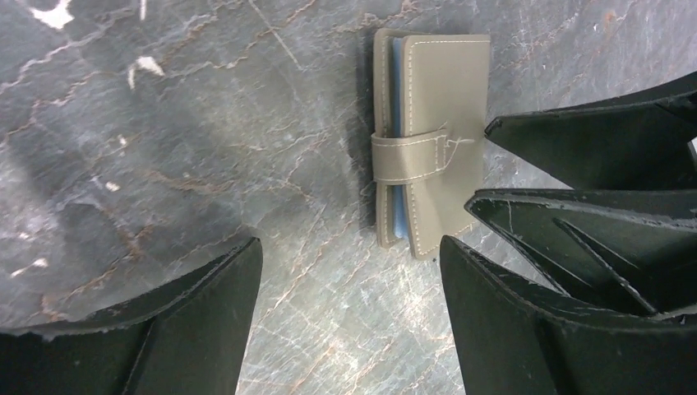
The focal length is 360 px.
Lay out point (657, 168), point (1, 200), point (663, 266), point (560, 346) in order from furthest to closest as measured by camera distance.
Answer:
point (657, 168) → point (663, 266) → point (1, 200) → point (560, 346)

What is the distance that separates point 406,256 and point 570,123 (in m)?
0.11

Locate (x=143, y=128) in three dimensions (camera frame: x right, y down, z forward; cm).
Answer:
(-7.1, -2.4, 11.9)

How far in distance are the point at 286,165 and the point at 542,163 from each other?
0.14m

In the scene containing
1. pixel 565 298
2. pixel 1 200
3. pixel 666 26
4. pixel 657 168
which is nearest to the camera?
pixel 565 298

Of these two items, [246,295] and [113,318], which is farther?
[246,295]

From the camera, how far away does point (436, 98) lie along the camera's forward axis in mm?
163

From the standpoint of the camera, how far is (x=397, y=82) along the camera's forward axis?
152 mm

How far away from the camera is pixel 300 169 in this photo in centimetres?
15.7

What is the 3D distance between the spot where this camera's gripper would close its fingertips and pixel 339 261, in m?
0.04

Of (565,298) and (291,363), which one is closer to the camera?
(565,298)

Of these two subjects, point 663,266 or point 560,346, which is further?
point 663,266

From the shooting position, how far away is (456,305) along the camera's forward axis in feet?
0.40

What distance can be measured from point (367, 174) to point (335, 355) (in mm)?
102

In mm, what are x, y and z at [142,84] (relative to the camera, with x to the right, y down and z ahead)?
(-70, -38, 116)

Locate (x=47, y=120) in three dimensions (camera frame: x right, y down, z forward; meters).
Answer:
(-0.091, -0.023, 0.105)

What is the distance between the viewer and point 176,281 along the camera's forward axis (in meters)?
0.10

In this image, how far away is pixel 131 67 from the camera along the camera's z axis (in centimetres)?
11.3

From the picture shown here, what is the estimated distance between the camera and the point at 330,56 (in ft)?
0.50

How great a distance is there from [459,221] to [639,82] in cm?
29.7

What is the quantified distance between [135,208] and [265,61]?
72mm

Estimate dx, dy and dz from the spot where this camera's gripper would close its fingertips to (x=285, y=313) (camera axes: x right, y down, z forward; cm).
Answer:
(-3.1, 3.7, 2.2)

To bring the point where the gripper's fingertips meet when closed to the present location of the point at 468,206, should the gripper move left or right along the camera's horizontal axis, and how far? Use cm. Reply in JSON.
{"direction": "right", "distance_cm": 5.3}

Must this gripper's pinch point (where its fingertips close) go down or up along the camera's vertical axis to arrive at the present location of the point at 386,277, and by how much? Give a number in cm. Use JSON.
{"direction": "down", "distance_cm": 2.7}

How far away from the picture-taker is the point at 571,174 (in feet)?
0.64

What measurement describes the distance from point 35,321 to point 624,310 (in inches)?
8.68

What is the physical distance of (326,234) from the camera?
0.571 feet
